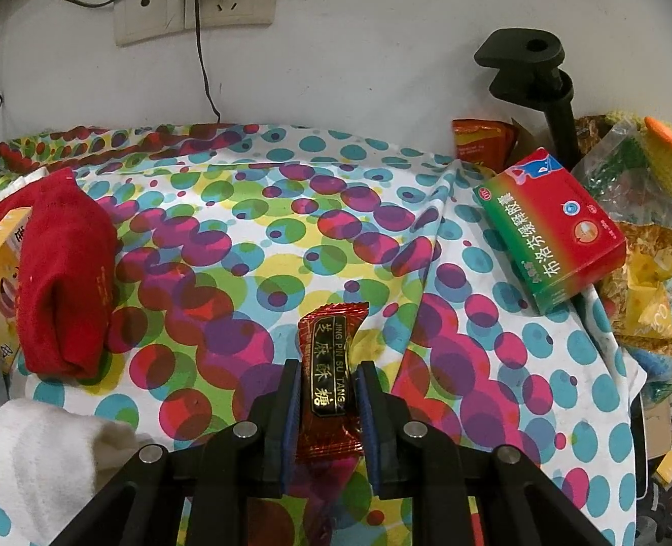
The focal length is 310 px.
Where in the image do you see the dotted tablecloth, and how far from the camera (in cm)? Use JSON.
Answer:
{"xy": [279, 230], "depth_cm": 19.0}

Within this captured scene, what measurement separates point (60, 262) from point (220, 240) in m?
0.100

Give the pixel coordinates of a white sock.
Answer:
(41, 448)

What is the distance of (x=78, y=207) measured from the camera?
122mm

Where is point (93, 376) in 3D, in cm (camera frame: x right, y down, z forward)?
(-11.3, 4.7, 10.7)

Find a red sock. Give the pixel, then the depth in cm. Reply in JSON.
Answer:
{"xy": [60, 271], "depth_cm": 8.8}

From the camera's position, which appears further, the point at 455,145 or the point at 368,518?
the point at 455,145

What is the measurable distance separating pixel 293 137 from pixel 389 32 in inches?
5.45

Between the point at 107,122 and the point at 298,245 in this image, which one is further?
the point at 107,122

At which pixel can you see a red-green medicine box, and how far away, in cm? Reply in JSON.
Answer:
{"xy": [552, 230], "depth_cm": 16.0}

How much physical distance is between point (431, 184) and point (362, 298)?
14.7cm

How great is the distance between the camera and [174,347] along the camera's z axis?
12.9 centimetres

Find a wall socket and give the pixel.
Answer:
(242,7)

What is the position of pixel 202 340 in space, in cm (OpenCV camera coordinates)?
(-6.2, 3.1, 13.3)

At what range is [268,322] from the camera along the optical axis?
145 mm

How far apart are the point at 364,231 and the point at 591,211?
0.500 ft

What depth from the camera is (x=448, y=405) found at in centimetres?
12.5

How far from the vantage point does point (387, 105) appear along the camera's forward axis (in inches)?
10.80

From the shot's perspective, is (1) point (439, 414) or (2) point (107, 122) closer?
(1) point (439, 414)

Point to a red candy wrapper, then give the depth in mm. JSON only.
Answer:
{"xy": [330, 376], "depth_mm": 107}

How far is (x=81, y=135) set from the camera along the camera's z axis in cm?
26.1

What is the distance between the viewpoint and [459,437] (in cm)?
11.4

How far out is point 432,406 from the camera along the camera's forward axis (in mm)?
124
